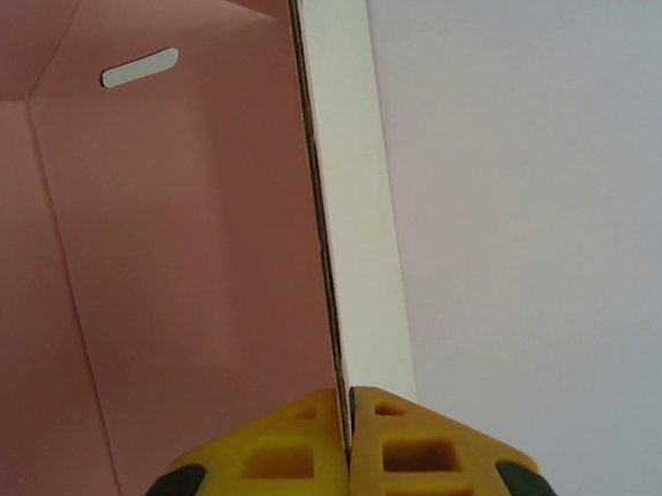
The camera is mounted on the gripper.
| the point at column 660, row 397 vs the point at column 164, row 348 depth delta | 30 centimetres |
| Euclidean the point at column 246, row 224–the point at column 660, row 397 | 48 centimetres |
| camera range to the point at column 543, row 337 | 46 centimetres |
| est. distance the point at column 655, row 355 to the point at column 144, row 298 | 47 centimetres |
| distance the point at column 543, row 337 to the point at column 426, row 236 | 16 centimetres |
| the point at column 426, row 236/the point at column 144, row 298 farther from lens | the point at column 426, row 236 |
